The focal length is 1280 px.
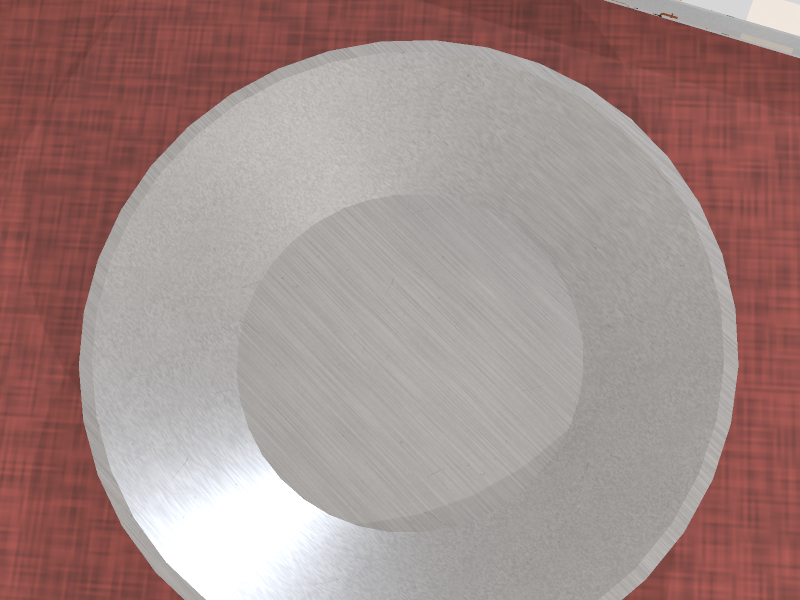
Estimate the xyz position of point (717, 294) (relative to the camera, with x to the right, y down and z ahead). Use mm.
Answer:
(68, -1, 277)

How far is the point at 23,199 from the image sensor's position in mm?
322

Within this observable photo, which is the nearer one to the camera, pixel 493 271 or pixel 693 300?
pixel 693 300

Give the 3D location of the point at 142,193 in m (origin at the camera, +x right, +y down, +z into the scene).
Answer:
(-0.059, -0.025, 0.296)

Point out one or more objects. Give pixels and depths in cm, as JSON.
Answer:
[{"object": "plate", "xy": [409, 339], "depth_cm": 29.8}]

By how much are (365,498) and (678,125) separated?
11.7 cm

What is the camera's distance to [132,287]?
29.3cm

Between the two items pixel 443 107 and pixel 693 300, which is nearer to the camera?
pixel 693 300

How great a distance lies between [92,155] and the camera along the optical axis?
0.32 metres

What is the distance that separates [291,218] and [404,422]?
5.6cm

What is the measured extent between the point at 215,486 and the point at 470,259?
0.258ft

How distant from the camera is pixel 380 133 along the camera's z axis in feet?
1.00

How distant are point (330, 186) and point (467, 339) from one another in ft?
0.16

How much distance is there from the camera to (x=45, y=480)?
0.987ft

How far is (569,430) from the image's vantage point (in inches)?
11.37

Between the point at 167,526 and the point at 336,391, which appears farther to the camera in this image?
the point at 336,391

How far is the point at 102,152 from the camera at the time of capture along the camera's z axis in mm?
323

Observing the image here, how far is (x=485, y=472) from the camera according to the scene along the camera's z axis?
288mm
